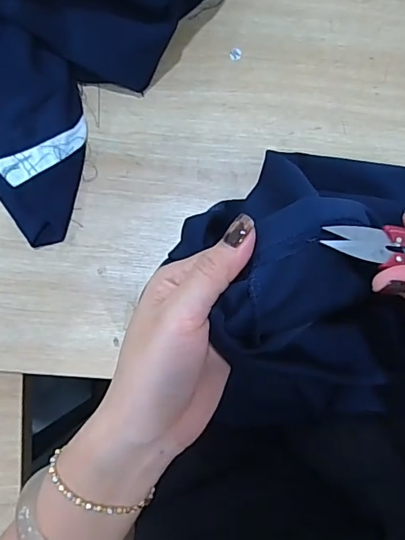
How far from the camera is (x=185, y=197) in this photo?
42.3 cm

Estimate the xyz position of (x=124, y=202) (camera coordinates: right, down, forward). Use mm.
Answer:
(-69, -61, 422)

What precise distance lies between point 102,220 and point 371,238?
0.852ft

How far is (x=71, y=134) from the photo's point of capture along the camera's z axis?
16.33 inches

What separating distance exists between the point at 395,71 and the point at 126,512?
42.2 centimetres

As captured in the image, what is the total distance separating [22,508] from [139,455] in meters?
0.080

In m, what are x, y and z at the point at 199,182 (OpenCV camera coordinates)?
(-0.002, -0.079, 0.424)

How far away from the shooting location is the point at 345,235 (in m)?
0.225

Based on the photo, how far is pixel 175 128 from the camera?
0.429 metres

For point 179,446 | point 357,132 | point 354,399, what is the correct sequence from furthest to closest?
point 357,132 > point 354,399 > point 179,446

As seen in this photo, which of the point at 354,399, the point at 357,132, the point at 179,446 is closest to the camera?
the point at 179,446

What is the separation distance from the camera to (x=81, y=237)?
1.375 feet

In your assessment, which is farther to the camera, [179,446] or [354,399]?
[354,399]

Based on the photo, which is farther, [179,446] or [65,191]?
[65,191]

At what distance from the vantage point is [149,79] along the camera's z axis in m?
0.424

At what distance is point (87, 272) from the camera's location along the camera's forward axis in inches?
16.34

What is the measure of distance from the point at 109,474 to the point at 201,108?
315mm

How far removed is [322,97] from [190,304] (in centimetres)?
29.2

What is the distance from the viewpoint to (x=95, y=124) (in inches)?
16.88

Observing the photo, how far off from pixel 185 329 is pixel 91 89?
29.8cm

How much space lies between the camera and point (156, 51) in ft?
1.333

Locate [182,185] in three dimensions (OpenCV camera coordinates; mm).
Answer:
(-18, -76, 424)
